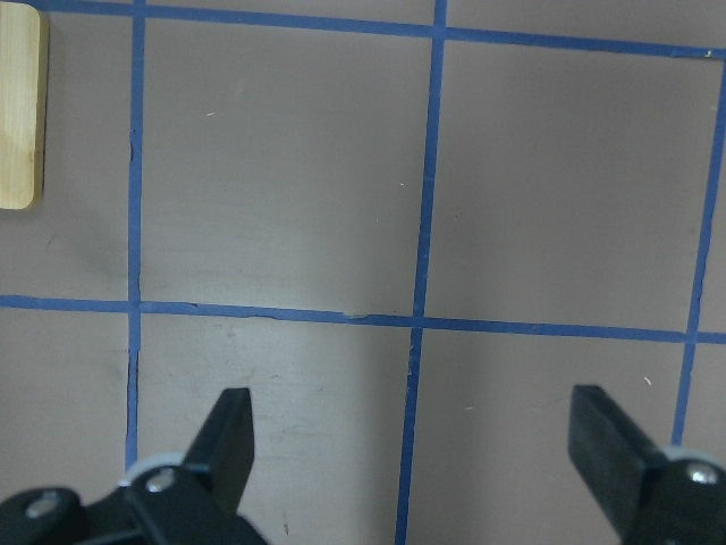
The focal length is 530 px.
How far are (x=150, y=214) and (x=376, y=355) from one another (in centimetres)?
22.0

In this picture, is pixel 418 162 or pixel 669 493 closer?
pixel 669 493

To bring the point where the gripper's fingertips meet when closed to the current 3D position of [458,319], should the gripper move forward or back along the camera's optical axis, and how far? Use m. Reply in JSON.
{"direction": "forward", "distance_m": 0.291}

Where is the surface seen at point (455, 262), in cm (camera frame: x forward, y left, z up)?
(44.5, -7.0, 0.6)

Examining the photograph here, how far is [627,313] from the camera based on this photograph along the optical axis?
1.488 feet

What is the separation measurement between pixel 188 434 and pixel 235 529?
1.354 ft

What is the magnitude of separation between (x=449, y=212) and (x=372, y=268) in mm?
79

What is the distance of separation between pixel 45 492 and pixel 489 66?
0.42 metres

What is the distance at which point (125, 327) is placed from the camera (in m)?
0.44

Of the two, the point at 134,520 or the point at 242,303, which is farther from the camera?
the point at 242,303

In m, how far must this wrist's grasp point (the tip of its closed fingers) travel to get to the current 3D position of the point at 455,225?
0.30

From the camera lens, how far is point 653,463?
0.349 feet

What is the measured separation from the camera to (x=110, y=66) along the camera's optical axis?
418mm

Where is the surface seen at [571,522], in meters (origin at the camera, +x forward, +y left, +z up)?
(0.474, -0.178, -0.226)

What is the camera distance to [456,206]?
43.9cm

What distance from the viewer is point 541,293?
450mm

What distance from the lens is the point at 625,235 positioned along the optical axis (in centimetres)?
44.6

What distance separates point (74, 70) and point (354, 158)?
0.23m

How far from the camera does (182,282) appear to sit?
0.44 m

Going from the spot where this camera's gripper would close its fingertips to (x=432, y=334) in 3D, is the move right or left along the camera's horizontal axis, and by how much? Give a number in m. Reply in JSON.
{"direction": "right", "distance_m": 0.040}

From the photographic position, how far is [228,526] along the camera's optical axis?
7.9 centimetres

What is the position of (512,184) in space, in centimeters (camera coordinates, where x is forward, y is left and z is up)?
(43.9, -11.5, 7.1)

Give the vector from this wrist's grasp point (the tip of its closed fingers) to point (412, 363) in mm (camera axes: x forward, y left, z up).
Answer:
(294, -23, -41)

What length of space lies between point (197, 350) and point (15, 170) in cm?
20.1
